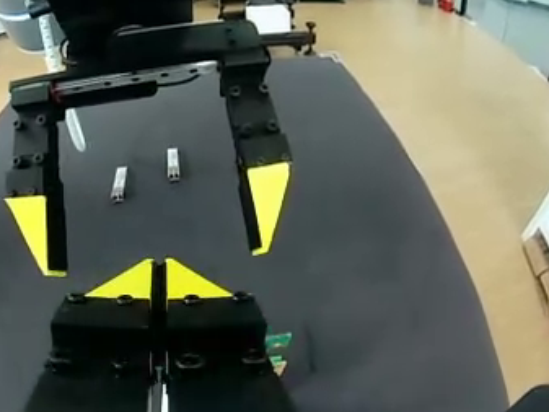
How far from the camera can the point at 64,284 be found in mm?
291

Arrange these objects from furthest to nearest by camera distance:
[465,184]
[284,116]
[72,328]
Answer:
1. [465,184]
2. [284,116]
3. [72,328]

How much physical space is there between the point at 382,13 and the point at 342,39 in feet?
3.23

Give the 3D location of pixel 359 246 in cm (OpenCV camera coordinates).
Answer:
(8.9, 4.4, 34.8)

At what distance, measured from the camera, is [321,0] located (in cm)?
317.4

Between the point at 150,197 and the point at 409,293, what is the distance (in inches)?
11.83

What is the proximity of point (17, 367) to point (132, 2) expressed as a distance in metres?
0.31

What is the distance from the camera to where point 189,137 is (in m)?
0.46

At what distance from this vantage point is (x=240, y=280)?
0.32 m

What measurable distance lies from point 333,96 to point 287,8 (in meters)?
1.87

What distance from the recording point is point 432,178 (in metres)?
1.50

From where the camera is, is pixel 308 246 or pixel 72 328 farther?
pixel 308 246

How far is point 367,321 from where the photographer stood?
0.29 m

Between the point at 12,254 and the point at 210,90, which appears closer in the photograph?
the point at 12,254

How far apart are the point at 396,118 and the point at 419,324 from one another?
5.600 feet

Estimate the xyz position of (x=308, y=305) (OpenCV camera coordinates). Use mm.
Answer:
(35, 90, 304)

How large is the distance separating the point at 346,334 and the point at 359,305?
3.1 cm

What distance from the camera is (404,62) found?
7.441ft

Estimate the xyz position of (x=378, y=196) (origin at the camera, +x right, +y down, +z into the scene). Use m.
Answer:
(0.124, -0.007, 0.393)

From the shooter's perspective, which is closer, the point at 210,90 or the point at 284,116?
the point at 284,116

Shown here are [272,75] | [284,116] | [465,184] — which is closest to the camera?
[284,116]

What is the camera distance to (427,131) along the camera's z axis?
1.73m

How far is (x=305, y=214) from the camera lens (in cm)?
37.5
